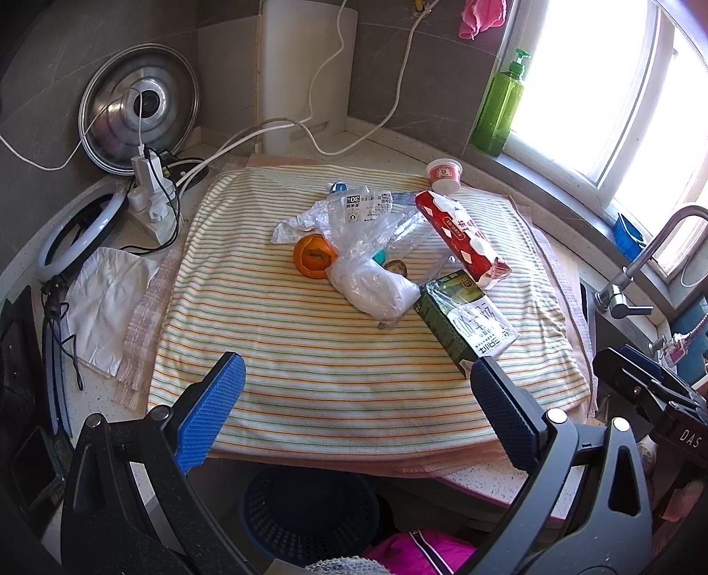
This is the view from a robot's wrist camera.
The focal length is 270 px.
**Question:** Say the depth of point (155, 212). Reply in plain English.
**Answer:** Roughly 32.0 cm from the viewpoint.

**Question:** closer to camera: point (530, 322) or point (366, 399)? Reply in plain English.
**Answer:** Closer: point (366, 399)

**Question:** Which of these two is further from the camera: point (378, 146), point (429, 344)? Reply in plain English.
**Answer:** It would be point (378, 146).

